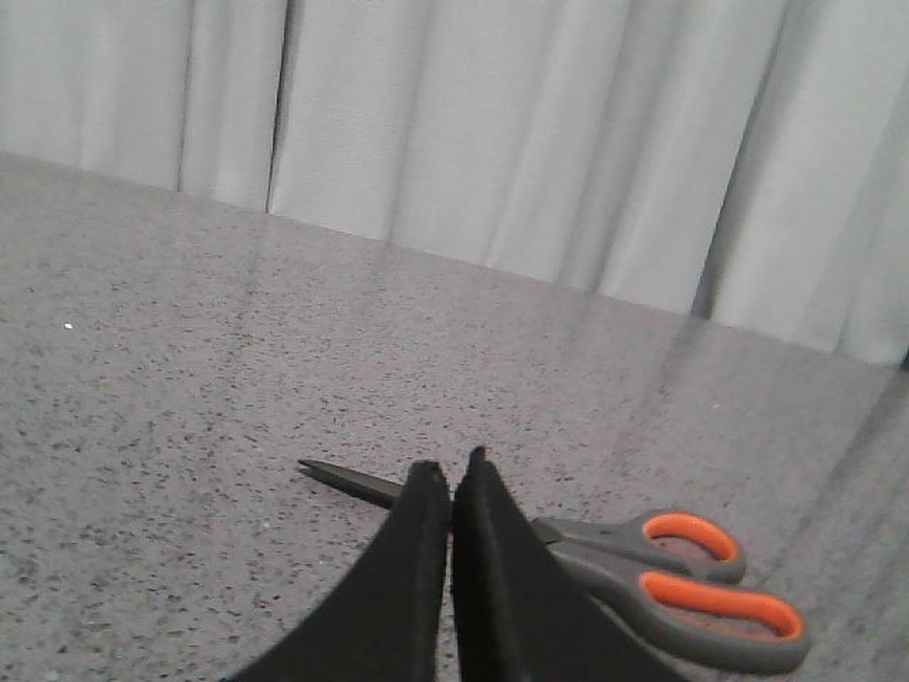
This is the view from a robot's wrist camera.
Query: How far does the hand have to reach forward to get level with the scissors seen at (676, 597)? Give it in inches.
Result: about 4.3 inches
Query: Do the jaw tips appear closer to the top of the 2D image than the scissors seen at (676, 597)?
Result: yes
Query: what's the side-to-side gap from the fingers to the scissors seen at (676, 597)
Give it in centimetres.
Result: right: 8.3 centimetres
